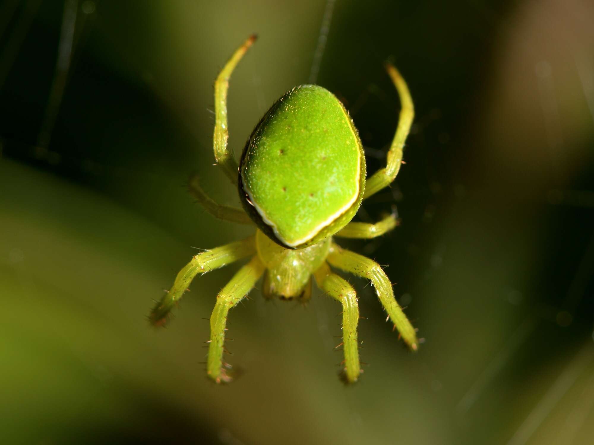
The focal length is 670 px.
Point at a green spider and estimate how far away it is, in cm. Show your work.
Location: (296, 211)
Edge pixels: (230, 379), (320, 87)
Size in pixels = sqrt((320 - 230)**2 + (379 - 87)**2) = 306 px
Physical size ~ 1.1 cm
Distance = focal length * physical size / size in pixels = 670 * 1.1 / 306 = 2.4 cm
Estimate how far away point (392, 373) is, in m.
0.034
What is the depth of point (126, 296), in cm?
3.3
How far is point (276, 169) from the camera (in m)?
0.023
